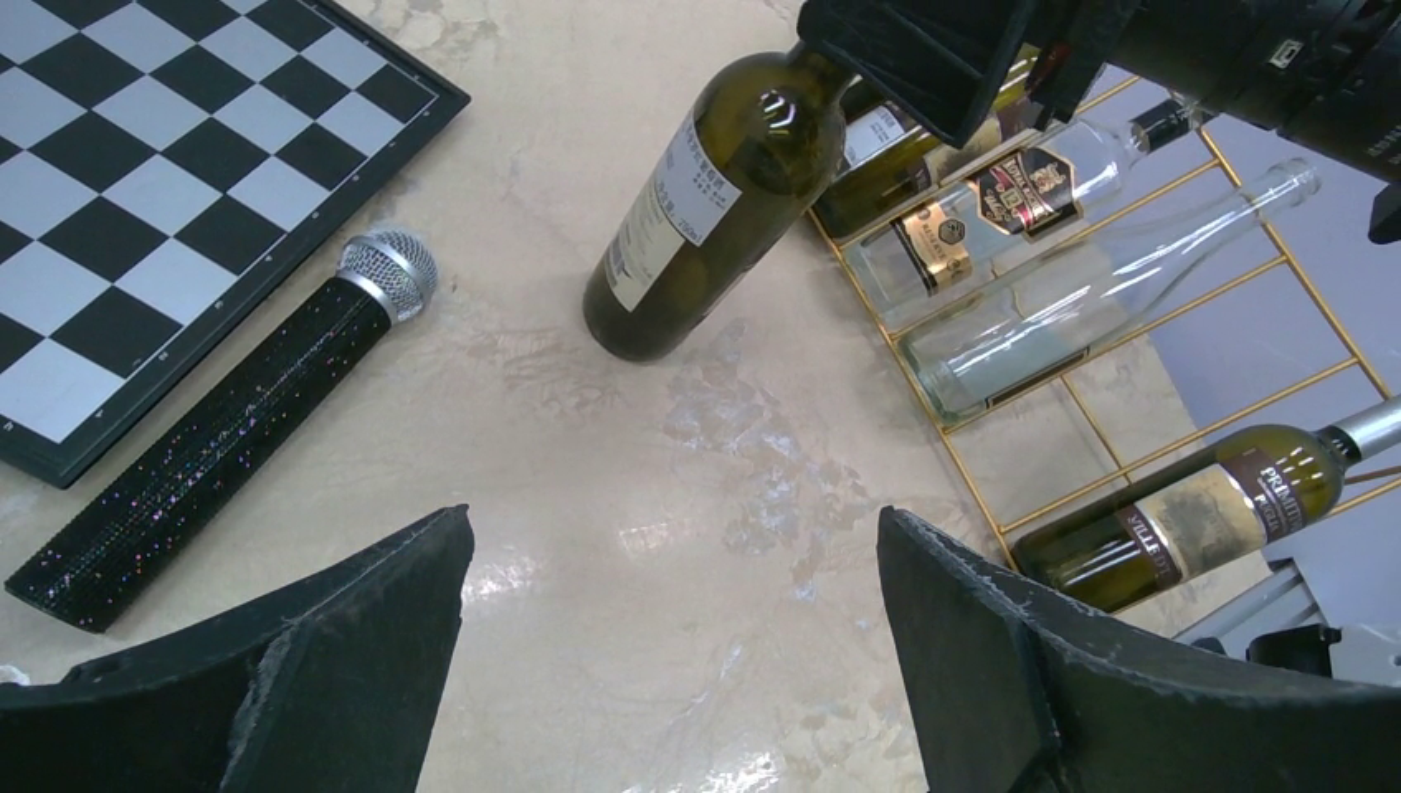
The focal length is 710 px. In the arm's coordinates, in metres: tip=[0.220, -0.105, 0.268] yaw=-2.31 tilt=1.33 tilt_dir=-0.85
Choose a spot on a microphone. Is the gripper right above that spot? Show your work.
Microphone: pixel (90, 570)
Spot straight below the gripper: (470, 656)
Error right in the image: about -0.155 m
Error up in the image: about 0.018 m
Image right, in the arm's axes = (cos(yaw), sin(yaw)) = (cos(-2.31), sin(-2.31)) = (-0.674, -0.739)
Image up, in the arm's axes = (-sin(yaw), cos(yaw)) = (0.739, -0.674)
Move = error right * image right + error up * image up = -0.155 * (-0.674, -0.739) + 0.018 * (0.739, -0.674) = (0.118, 0.102) m
Target = tip + move = (0.220, -0.105) + (0.118, 0.102) = (0.338, -0.003) m
Length of the move = sqrt(0.118^2 + 0.102^2) = 0.156 m
Lined up (within 0.02 m)? 0.156 >= 0.02, so no
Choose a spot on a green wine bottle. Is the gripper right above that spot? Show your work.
Green wine bottle: pixel (745, 166)
Spot straight below the gripper: (470, 656)
Error right in the image: about 0.060 m
Error up in the image: about 0.190 m
Image right, in the arm's axes = (cos(yaw), sin(yaw)) = (cos(-2.31), sin(-2.31)) = (-0.674, -0.739)
Image up, in the arm's axes = (-sin(yaw), cos(yaw)) = (0.739, -0.674)
Move = error right * image right + error up * image up = 0.060 * (-0.674, -0.739) + 0.190 * (0.739, -0.674) = (0.100, -0.172) m
Target = tip + move = (0.220, -0.105) + (0.100, -0.172) = (0.320, -0.277) m
Length of the move = sqrt(0.100^2 + (-0.172)^2) = 0.199 m
Lined up (within 0.02 m)? 0.199 >= 0.02, so no
